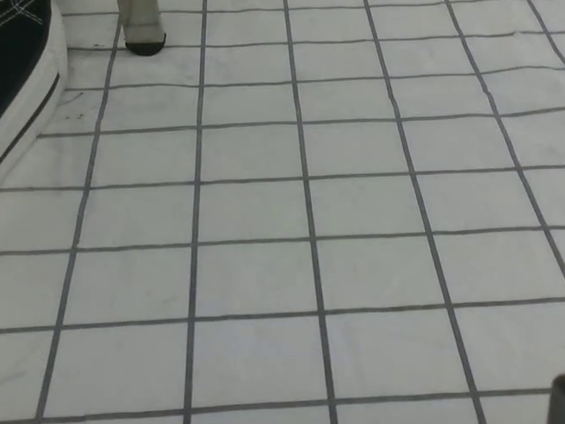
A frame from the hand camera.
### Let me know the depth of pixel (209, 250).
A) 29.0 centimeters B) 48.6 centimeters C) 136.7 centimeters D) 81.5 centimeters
A)

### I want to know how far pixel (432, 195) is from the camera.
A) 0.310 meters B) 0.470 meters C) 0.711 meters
A)

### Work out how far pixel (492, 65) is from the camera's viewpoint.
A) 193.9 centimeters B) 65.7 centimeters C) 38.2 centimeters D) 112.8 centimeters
C)

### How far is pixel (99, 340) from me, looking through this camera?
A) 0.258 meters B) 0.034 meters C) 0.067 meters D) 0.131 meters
A)

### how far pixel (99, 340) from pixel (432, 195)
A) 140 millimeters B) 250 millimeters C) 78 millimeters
A)

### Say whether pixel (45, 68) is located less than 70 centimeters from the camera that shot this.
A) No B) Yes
B)

